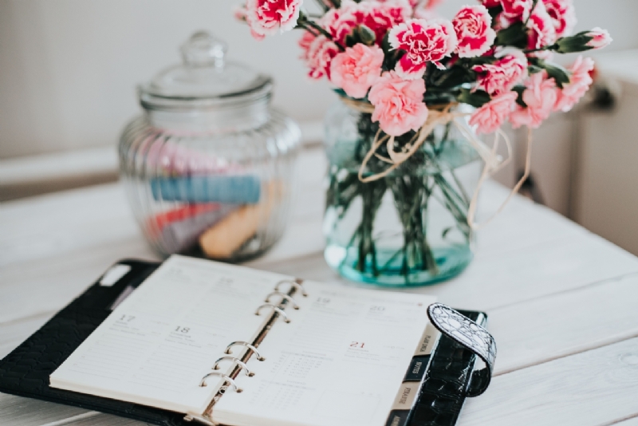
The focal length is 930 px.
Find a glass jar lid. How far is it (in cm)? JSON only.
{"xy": [204, 79], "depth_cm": 70.8}
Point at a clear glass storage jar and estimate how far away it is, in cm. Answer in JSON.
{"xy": [210, 158], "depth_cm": 70.5}
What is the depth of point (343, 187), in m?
0.668
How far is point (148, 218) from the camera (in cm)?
72.2
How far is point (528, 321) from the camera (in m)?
0.637
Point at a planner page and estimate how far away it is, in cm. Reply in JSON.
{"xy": [170, 335], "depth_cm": 59.9}
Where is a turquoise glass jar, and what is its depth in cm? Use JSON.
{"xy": [397, 205], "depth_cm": 65.1}
